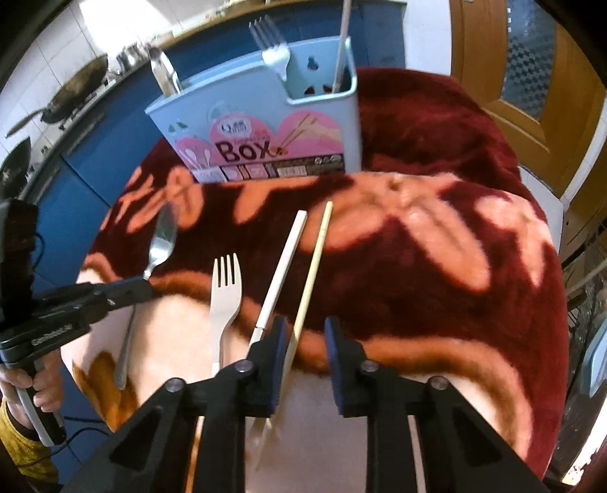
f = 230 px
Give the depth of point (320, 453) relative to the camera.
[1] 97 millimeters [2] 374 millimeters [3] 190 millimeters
[1]
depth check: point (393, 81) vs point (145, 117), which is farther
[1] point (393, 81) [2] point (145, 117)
[2]
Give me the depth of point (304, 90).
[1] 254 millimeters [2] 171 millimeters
[2]
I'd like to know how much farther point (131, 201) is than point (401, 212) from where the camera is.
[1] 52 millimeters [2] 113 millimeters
[2]
